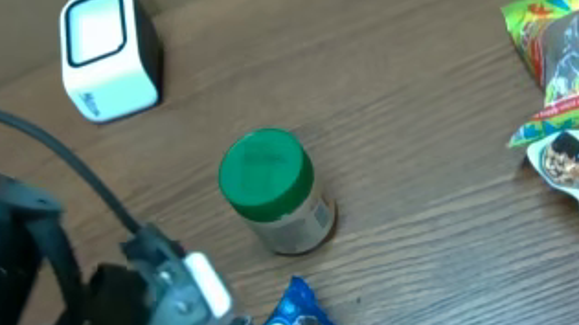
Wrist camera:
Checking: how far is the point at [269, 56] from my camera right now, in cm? 60.7
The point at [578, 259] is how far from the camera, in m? 0.399
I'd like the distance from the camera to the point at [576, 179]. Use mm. 397
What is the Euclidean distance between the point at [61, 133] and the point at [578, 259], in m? 0.523
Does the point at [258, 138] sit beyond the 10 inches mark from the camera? yes
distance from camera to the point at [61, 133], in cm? 65.9
